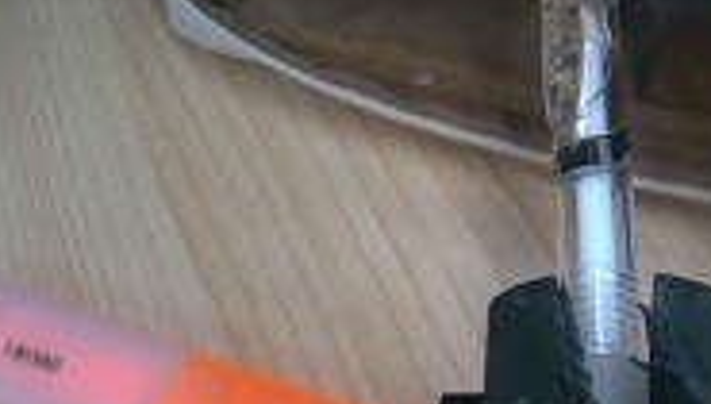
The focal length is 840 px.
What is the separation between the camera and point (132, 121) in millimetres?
211

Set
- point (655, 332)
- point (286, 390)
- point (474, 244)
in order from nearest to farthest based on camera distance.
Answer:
point (655, 332)
point (286, 390)
point (474, 244)

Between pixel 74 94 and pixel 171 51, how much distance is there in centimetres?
2.5

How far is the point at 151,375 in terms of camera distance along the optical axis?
0.15 metres

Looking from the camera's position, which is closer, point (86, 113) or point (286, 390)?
point (286, 390)

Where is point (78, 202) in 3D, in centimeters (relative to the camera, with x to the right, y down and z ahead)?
(-5.9, 0.1, 20.2)

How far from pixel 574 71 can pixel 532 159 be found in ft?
0.18

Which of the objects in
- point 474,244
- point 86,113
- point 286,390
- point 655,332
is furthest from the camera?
point 86,113

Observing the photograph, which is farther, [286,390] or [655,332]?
[286,390]

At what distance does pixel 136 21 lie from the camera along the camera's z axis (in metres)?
0.23

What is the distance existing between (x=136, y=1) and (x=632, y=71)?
0.428 feet

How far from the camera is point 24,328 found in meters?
0.17

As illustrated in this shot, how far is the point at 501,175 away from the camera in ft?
0.58

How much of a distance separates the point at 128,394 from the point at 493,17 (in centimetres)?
10.7

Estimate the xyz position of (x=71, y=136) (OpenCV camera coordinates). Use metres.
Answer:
(-0.064, -0.014, 0.213)

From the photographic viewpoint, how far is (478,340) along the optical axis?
0.512 ft

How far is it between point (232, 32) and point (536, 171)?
0.08 metres

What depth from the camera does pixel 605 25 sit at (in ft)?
0.40

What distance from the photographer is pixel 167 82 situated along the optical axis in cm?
21.5

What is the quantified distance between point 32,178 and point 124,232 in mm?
30

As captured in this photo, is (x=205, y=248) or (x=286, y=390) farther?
(x=205, y=248)

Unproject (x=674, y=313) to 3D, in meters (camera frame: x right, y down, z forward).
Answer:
(0.034, 0.012, 0.085)

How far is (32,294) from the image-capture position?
17.5 centimetres
